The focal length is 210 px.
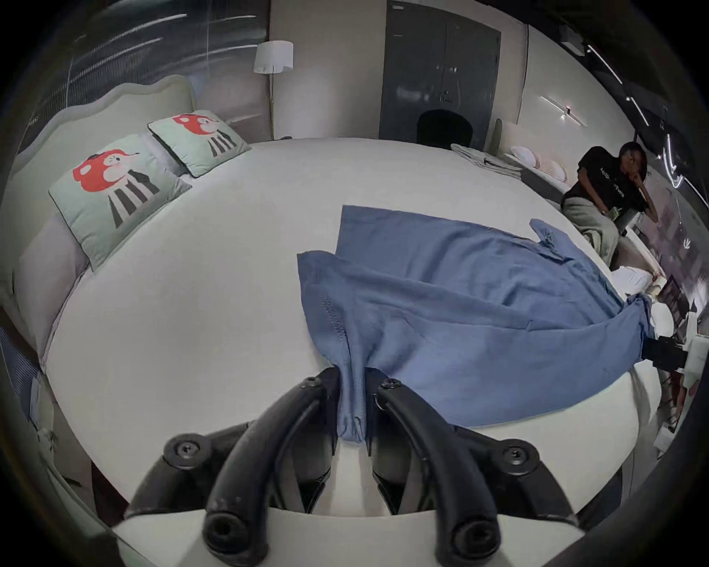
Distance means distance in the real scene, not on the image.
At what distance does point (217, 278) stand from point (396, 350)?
0.244 m

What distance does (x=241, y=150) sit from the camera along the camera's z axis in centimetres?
80.2

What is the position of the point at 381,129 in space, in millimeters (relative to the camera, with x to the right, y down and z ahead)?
(328, -1934, 2164)

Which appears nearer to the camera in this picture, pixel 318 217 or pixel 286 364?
pixel 286 364

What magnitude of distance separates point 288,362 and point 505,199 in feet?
2.314

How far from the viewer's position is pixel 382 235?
11.96 inches

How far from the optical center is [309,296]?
0.671 feet

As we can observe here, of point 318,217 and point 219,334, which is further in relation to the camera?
point 318,217

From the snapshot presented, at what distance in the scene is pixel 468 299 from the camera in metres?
0.208

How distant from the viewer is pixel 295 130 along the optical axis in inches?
84.44

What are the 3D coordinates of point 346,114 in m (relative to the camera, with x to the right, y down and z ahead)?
(-0.105, -2.058, 2.025)

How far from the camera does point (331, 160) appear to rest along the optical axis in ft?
2.044

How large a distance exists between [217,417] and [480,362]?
0.798 ft

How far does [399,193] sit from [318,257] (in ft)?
0.960

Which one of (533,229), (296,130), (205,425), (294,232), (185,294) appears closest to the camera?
(205,425)

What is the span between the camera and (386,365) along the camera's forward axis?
0.157m

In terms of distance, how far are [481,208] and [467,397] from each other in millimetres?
452

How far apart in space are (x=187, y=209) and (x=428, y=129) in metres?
1.880

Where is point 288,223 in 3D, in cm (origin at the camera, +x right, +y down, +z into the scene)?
(-11.3, -10.2, 33.7)

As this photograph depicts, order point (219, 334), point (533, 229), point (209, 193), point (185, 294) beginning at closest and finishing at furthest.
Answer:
point (219, 334)
point (185, 294)
point (533, 229)
point (209, 193)

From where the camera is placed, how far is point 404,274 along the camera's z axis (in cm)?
24.2

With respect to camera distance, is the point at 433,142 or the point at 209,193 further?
the point at 433,142

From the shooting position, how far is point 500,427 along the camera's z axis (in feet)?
0.406
